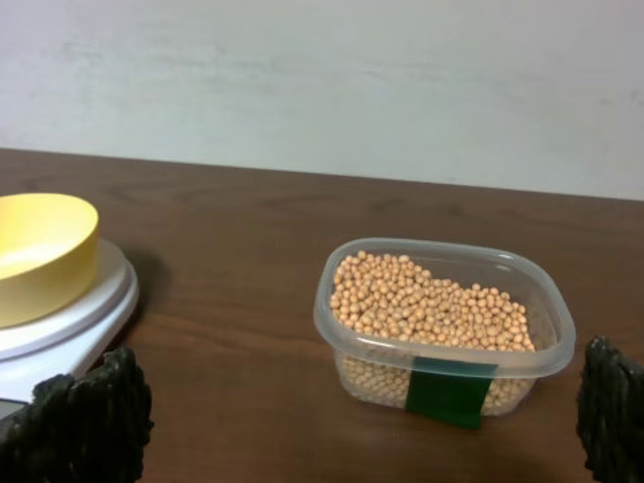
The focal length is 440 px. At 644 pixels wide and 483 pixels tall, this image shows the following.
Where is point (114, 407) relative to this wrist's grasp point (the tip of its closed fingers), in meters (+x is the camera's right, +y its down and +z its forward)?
(-0.048, -0.002, -0.006)

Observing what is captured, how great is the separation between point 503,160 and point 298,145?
28.4 centimetres

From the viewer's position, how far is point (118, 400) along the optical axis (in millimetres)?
89

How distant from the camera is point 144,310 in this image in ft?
1.226

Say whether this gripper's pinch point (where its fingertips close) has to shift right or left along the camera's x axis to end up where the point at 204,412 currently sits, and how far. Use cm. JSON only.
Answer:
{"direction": "left", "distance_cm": 8.3}

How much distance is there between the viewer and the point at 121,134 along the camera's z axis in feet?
2.077

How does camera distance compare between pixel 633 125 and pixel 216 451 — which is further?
pixel 633 125

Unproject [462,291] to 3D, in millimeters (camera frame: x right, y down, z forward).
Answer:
(103, 37, 313)

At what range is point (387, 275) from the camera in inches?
12.14

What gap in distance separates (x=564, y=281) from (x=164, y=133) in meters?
0.538

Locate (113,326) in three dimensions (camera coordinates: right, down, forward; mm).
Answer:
(-150, 61, 326)

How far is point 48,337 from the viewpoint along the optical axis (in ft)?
0.973

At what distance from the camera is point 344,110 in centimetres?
57.5

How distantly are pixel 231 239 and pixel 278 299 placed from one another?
0.117 meters

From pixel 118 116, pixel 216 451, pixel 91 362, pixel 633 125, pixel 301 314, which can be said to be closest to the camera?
pixel 216 451

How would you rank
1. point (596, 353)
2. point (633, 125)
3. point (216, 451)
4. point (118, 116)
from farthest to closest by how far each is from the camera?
point (118, 116) > point (633, 125) > point (216, 451) > point (596, 353)

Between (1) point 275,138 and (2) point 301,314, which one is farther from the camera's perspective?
(1) point 275,138

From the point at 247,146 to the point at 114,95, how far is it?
0.187 m

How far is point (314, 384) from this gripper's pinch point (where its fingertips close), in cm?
22.0

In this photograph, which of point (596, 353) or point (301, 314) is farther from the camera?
point (301, 314)

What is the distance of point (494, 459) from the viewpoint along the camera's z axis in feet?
0.829

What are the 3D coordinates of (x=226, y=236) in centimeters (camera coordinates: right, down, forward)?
(-10.1, -0.5, 47.5)

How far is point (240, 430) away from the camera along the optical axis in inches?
10.87

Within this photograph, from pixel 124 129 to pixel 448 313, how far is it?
0.537 meters

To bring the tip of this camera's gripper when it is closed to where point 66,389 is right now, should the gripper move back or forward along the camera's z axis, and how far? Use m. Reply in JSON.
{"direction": "back", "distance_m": 0.017}

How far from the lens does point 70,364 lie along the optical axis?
29.6 cm

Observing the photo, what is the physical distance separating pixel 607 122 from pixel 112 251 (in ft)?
1.944
